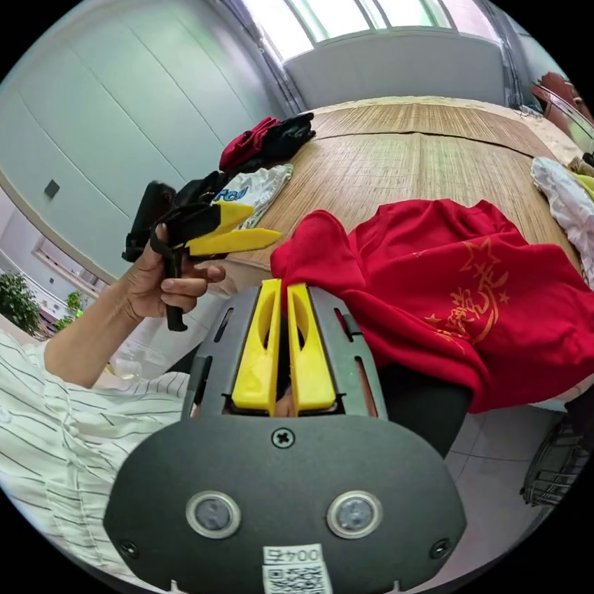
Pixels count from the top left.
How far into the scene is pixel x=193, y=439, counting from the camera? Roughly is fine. 2 in.
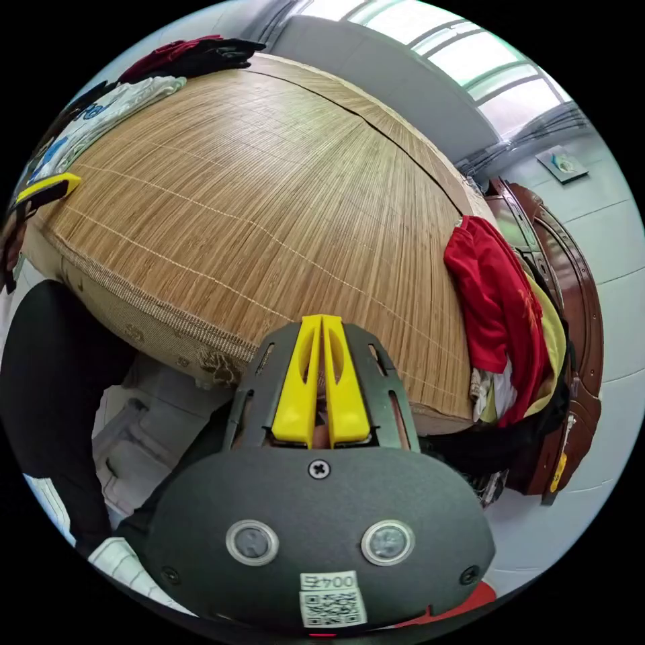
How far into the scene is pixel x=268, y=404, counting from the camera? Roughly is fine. 3 in.
